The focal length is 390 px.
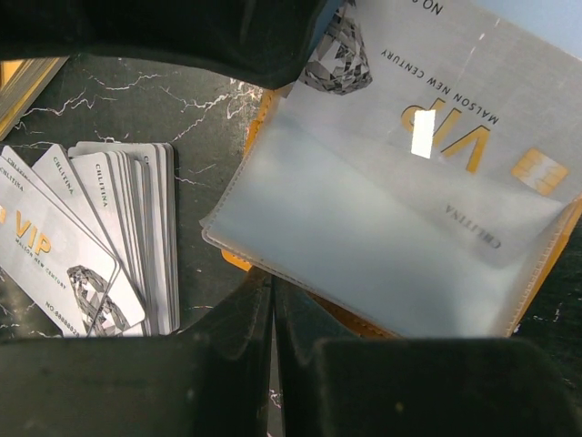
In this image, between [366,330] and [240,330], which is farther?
[366,330]

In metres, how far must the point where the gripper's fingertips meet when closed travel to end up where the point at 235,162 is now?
0.044

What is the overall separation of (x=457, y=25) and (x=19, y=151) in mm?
216

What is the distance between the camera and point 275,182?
128 mm

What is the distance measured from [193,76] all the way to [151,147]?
1.32 inches

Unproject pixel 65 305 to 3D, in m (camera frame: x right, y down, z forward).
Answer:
(-0.106, 0.041, 0.179)

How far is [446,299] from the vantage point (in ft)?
0.375

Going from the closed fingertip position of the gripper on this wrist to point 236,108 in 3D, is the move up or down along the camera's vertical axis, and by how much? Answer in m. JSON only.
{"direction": "up", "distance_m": 0.061}

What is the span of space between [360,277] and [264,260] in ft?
0.100

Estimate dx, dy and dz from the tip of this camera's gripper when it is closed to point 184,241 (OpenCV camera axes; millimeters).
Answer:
(-40, -9, 23)

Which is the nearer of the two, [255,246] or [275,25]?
[275,25]

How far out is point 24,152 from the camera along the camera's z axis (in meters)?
0.205

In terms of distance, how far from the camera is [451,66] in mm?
107

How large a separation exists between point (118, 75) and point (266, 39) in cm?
9.9

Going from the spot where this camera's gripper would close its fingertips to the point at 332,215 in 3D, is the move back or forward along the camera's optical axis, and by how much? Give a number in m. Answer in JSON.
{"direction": "back", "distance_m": 0.026}

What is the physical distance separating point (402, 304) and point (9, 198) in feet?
0.602

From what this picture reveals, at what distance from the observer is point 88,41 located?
0.215ft

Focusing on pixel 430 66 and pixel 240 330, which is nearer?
pixel 240 330

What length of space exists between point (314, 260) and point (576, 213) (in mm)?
70

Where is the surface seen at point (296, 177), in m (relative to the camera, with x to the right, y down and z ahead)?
(0.001, -0.013, 0.127)

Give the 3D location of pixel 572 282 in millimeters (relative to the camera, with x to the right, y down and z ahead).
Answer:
(83, 19, 118)

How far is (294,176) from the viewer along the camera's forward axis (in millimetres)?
127

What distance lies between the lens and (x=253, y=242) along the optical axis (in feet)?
0.414

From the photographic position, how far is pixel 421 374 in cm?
3.2

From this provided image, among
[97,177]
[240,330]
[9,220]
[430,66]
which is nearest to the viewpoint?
[240,330]

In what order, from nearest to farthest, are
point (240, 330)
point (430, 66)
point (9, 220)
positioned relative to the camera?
point (240, 330), point (430, 66), point (9, 220)

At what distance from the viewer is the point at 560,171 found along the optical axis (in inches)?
3.94
